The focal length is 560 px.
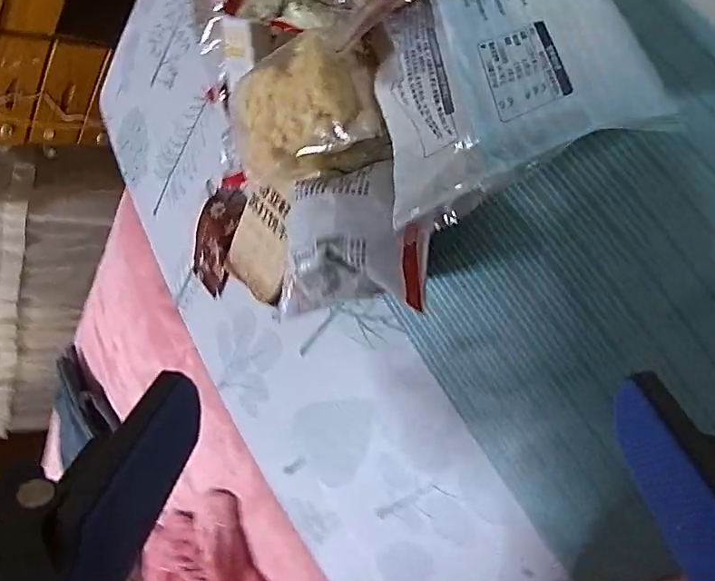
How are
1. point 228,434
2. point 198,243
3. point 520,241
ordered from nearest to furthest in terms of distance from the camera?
point 520,241
point 198,243
point 228,434

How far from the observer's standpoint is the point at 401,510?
1.107 ft

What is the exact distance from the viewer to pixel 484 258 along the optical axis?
0.28 metres

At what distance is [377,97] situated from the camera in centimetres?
24.8

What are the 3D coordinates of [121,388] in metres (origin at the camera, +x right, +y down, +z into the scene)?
(-0.440, 0.191, 0.962)

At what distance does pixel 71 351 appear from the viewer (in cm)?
111.3

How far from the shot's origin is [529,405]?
0.27 metres

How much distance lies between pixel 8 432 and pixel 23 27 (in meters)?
2.02

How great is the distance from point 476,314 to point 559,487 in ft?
0.33

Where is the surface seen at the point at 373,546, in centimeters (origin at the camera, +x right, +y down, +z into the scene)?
(0.8, 18.0, 36.0)

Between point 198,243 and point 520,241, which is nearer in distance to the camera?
point 520,241

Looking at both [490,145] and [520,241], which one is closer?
[490,145]

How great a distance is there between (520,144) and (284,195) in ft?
0.61

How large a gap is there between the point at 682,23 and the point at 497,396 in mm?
204

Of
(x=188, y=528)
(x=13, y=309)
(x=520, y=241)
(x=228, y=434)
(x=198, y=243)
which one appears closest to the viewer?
(x=520, y=241)

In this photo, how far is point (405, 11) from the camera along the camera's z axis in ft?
0.80

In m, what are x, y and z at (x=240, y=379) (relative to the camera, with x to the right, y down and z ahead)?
(-0.094, 0.072, 0.439)

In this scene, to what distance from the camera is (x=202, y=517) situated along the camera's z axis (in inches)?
30.41

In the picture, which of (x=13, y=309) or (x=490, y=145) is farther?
(x=13, y=309)

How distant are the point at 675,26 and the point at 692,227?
8.9cm

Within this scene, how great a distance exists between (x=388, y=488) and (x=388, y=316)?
0.12 metres

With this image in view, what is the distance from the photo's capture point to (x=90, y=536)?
3.14 inches

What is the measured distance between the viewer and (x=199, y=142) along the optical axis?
447mm
